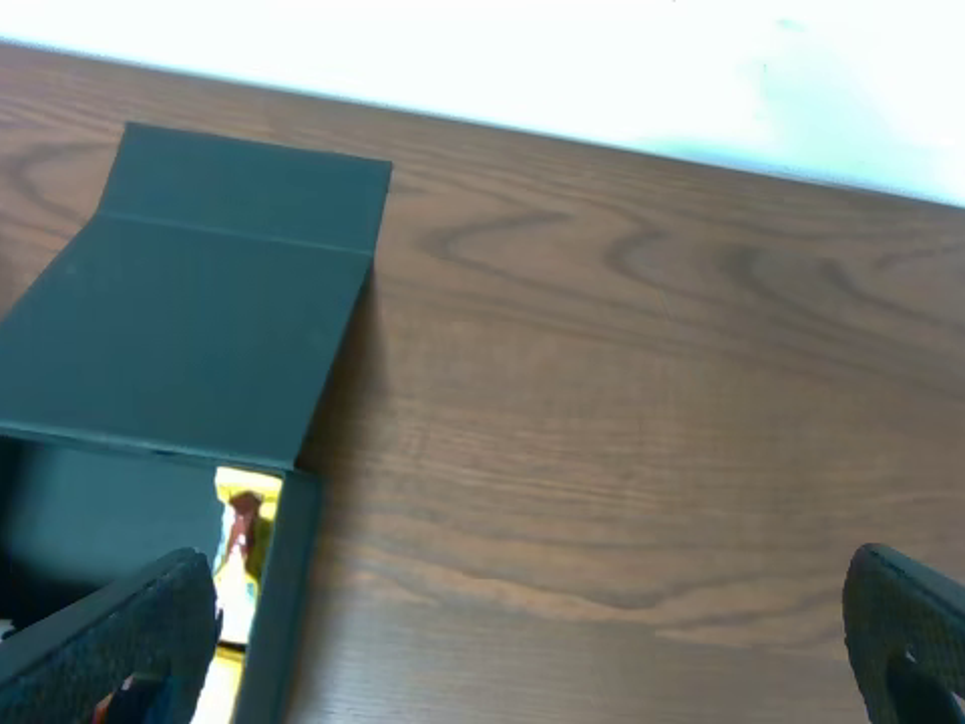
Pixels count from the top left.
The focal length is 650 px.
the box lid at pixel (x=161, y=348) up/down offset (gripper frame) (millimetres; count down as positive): 86
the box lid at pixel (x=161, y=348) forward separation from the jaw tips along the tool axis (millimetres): 285
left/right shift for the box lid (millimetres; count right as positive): -219
